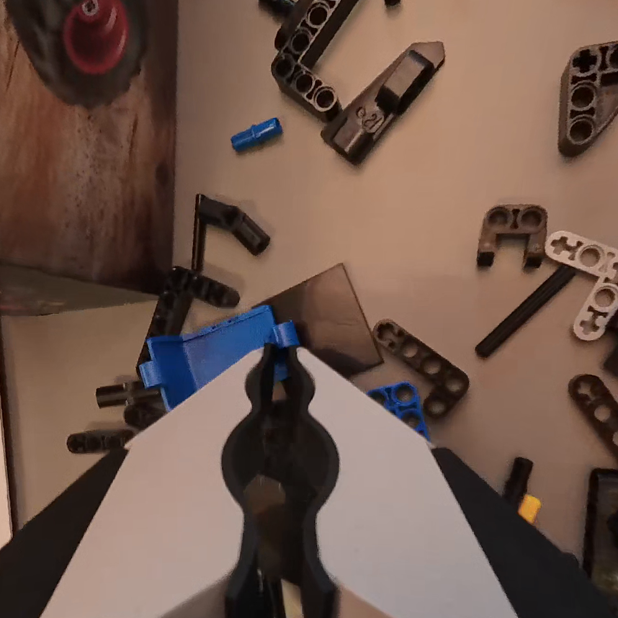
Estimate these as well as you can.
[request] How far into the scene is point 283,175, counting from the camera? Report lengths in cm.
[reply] around 16.7 centimeters
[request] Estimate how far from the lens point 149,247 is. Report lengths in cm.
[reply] around 15.9 centimeters
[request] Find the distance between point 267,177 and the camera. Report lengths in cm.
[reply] around 16.8 centimeters
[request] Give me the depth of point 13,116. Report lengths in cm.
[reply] around 10.9 centimeters
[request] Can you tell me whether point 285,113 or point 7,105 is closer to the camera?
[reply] point 7,105
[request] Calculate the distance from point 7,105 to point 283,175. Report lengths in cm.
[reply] around 7.9 centimeters
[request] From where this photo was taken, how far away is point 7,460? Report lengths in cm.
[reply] around 18.2 centimeters
